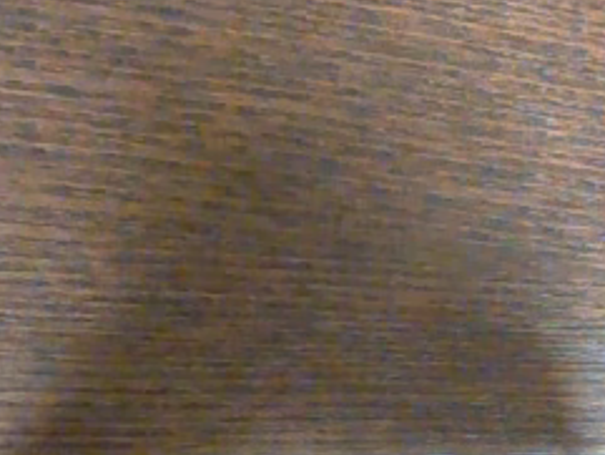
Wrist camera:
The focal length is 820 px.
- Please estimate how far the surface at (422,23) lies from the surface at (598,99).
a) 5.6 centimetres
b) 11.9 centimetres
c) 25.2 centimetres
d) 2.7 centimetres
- d)
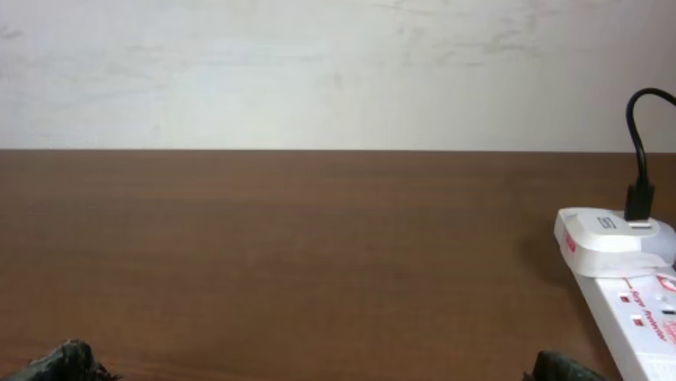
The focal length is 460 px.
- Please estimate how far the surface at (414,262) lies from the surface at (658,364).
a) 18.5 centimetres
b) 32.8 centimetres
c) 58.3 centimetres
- a)
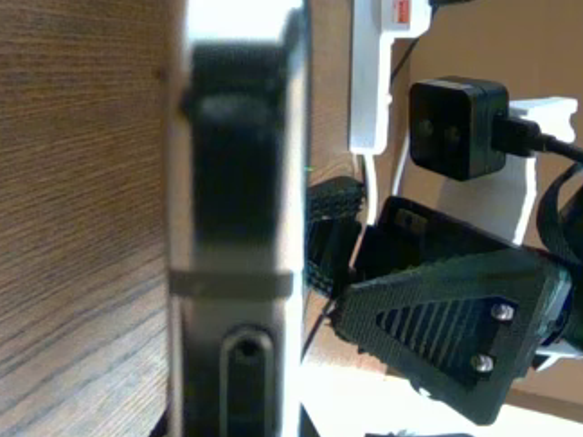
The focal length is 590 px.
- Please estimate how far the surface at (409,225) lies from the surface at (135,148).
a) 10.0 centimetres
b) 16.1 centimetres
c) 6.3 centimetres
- b)
